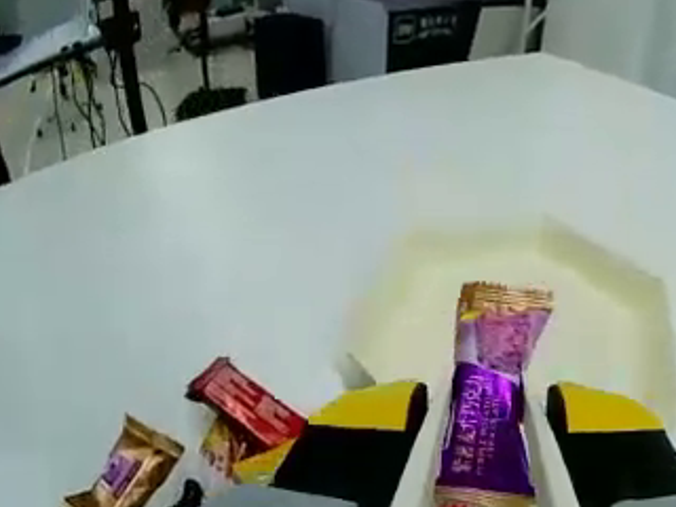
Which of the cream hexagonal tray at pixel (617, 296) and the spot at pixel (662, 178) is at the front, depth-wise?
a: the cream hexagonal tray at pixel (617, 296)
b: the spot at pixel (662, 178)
a
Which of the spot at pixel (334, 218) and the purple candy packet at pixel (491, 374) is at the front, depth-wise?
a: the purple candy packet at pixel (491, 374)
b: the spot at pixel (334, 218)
a
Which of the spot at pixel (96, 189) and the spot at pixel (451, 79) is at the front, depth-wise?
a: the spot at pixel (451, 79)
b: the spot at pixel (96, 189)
b
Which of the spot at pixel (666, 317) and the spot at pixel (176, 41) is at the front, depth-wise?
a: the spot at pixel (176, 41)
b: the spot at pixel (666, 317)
b
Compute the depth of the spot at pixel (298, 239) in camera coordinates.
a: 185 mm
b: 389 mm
b
